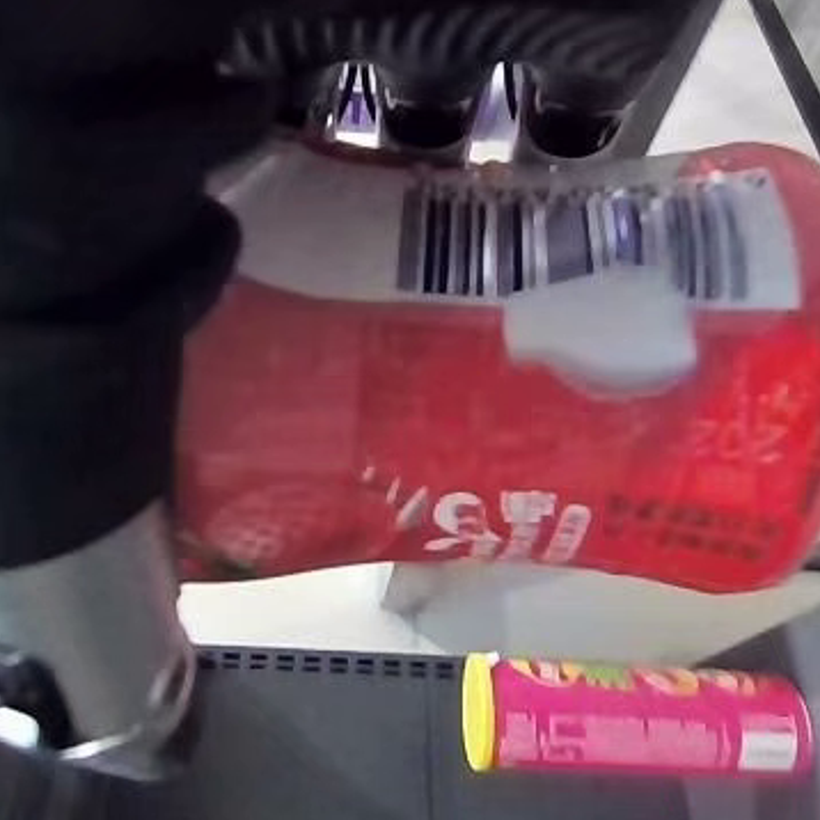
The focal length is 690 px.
Prompt: Length of the red canister at <592, 718> (longest side)? Measure in centimetres. Digits only.
Response: 23.2

Prompt: Which of the red canister at <592, 718> or the barcode at <479, 243> is the shorter distance from the camera?
Response: barcode

